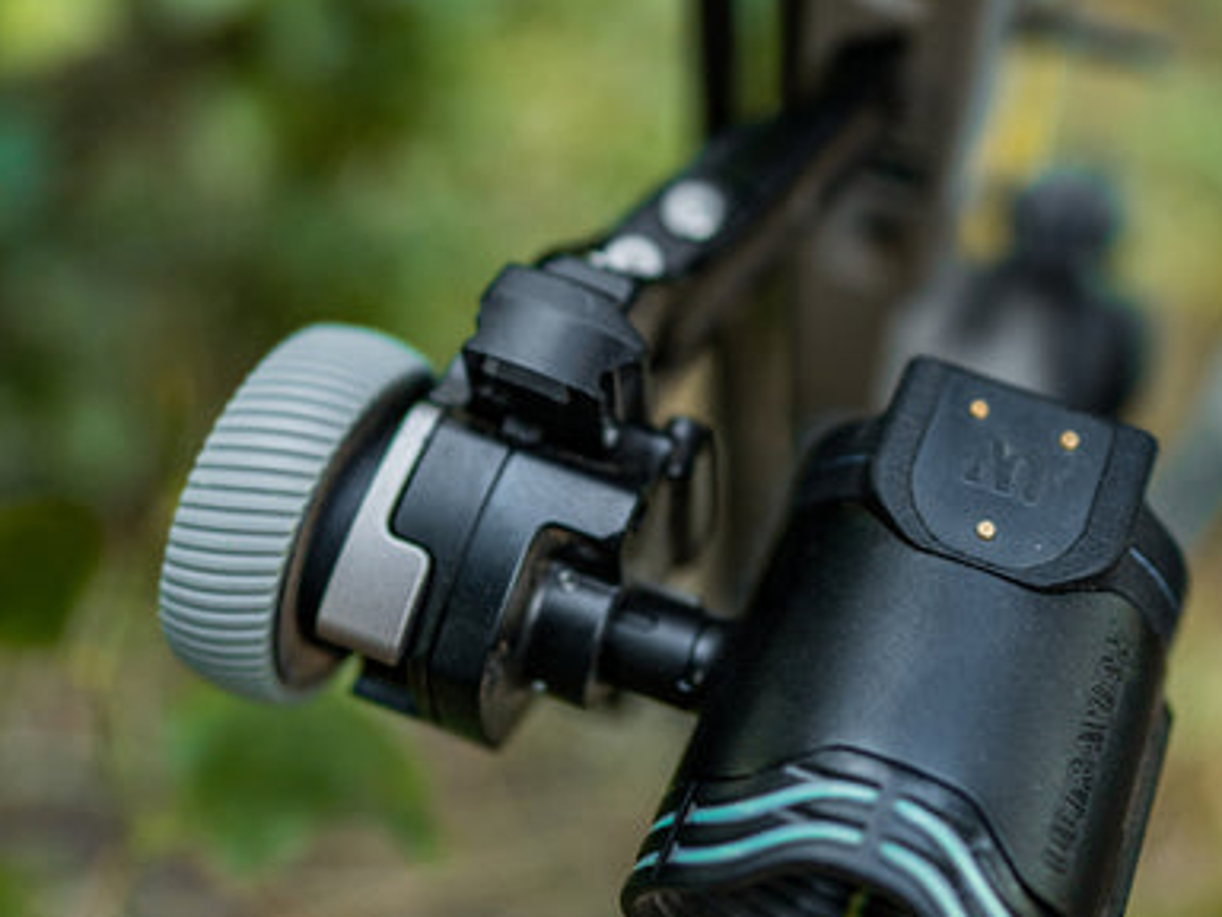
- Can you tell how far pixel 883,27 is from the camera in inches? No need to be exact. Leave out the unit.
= 14
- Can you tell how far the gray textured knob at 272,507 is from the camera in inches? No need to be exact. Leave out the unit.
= 10
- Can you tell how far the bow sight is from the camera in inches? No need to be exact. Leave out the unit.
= 10
